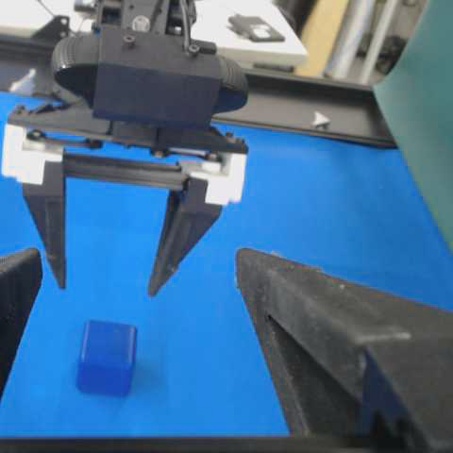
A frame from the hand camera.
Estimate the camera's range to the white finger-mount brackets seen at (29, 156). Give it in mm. ~312 mm
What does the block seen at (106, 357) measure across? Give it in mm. ~39 mm
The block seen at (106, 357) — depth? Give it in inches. ~17.1 in
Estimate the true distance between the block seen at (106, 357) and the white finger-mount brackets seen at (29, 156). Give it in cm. ~17.8 cm
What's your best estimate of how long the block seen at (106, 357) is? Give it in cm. ~5.4 cm
